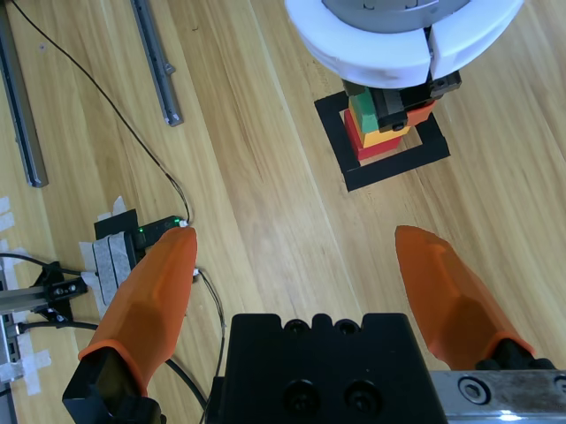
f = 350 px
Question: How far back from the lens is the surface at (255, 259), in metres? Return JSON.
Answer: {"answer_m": 0.359}

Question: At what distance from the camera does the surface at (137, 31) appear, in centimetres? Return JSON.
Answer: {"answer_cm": 40.9}

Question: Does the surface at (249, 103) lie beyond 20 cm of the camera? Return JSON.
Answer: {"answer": true}

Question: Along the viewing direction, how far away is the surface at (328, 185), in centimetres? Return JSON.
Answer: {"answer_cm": 34.9}

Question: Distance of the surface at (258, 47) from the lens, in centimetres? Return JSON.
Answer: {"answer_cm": 37.7}

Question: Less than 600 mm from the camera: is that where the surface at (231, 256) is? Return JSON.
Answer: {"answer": true}

